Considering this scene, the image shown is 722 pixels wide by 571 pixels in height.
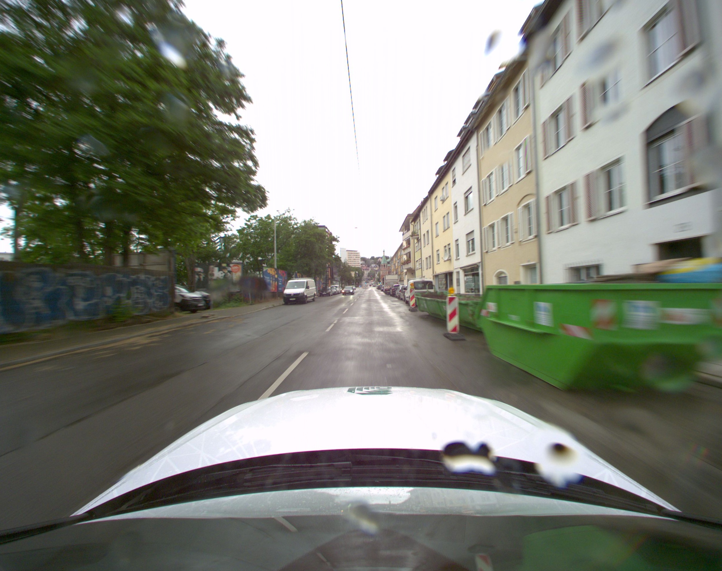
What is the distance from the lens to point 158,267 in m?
14.6

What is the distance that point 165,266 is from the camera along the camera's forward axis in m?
14.5

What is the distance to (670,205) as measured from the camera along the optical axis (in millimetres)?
7057

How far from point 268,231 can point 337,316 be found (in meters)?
33.6

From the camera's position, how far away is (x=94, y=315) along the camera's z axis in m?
10.1

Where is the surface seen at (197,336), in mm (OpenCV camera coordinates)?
(-5090, 1555, 8141)

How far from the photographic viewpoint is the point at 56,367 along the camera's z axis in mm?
5154

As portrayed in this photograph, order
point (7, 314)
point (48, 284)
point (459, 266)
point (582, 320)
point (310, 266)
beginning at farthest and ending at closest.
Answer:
point (310, 266) > point (459, 266) > point (48, 284) > point (7, 314) > point (582, 320)

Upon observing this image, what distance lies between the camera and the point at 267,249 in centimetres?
5035

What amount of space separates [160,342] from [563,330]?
9.17m

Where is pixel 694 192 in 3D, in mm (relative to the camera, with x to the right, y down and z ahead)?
(7914, -2168, 6518)

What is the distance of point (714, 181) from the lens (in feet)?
19.9

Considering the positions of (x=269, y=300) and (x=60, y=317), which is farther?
(x=269, y=300)

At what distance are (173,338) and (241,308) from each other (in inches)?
462

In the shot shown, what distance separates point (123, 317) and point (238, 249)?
3881 cm

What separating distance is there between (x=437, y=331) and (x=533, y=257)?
8178 millimetres

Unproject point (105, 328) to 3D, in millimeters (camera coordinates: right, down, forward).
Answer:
(-9379, 1565, 9725)

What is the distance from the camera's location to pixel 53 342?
7.19 m

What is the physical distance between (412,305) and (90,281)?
47.0ft

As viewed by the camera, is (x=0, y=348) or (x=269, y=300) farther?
(x=269, y=300)

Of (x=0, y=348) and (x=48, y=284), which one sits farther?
(x=48, y=284)

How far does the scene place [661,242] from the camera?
7432 mm

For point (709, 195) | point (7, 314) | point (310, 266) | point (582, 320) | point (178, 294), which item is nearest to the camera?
point (582, 320)
